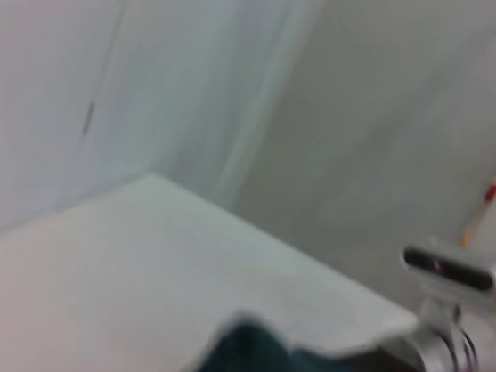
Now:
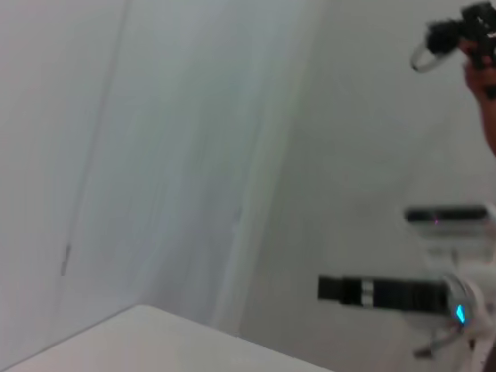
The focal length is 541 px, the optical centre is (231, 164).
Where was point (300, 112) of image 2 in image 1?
[335, 1]
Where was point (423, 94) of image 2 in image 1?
[471, 1]
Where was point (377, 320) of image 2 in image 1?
[370, 223]
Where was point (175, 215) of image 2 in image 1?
[198, 100]
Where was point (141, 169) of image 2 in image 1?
[172, 49]
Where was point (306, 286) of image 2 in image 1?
[308, 181]
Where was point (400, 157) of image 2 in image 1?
[431, 66]
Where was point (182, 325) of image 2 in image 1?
[193, 211]
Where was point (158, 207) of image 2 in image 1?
[182, 91]
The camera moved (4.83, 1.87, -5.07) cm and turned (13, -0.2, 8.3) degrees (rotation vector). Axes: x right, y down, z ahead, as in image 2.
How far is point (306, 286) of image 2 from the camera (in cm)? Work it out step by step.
Same point in image 1: (308, 181)
Lens distortion: small
Without the rotation = (308, 181) rotated by (-13, 0.2, -8.3) degrees = (323, 294)
Parallax in x = 323 − 306 = 17 px
Pixels from centre = 323 − 231 = 92 px
Depth = (focal length × move right − pixels from centre × move ahead) / parallax = (541 × 4.83 − 92 × (-5.07)) / 17 = (2613.03 − (-466.44)) / 17 = 3079.47 / 17 = 181.1 cm
